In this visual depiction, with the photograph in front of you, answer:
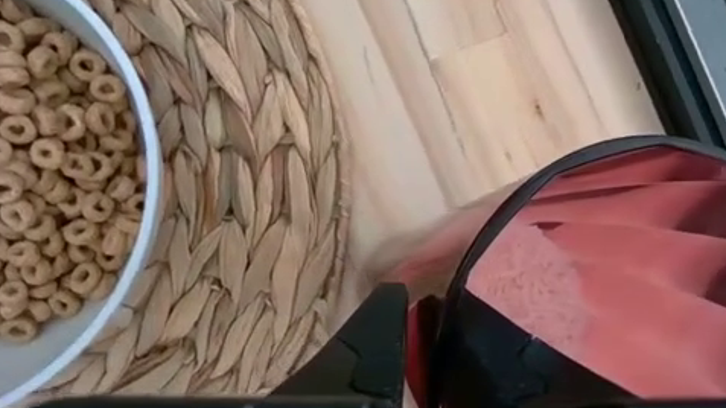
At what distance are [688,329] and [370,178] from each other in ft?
0.493

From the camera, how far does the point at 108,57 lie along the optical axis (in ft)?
0.563

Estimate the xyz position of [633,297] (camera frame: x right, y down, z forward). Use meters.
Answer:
(0.079, 0.027, 0.140)

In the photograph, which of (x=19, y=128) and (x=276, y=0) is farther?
(x=276, y=0)

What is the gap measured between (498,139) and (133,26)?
186mm

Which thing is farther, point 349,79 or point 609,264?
point 349,79

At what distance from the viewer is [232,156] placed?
23.0 cm

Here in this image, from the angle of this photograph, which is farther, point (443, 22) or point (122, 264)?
point (443, 22)

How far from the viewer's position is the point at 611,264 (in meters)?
0.139

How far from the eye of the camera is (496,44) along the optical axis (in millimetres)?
264

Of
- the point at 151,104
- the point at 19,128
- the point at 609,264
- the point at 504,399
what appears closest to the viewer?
the point at 504,399

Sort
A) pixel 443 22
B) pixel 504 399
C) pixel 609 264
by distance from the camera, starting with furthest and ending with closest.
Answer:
pixel 443 22 > pixel 609 264 > pixel 504 399

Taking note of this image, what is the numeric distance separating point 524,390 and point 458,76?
220mm

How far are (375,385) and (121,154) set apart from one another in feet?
0.539

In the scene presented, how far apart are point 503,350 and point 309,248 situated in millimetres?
170

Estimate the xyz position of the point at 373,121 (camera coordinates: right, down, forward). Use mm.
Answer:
(6, -42, 251)

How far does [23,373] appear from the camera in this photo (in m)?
0.155

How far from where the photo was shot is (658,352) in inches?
5.43

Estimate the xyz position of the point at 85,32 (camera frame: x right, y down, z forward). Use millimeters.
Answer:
(-93, -58, 170)

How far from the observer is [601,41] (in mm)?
273

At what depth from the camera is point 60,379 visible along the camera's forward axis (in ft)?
0.696

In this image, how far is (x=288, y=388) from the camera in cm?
6.0
